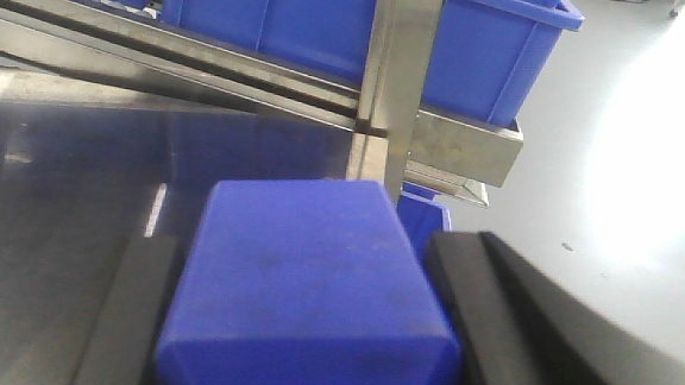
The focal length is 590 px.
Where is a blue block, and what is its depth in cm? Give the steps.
Position in the image: (306, 311)
Endpoints: (175, 299), (435, 299)
Apparent size = 435 - 175 = 260 px
Actual size ~ 3.8 cm
Distance from the camera = focal length * actual size / apparent size = 590 * 3.8 / 260 = 8.6 cm
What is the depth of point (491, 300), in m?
0.09
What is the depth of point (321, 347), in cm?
7.7
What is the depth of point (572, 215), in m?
1.81
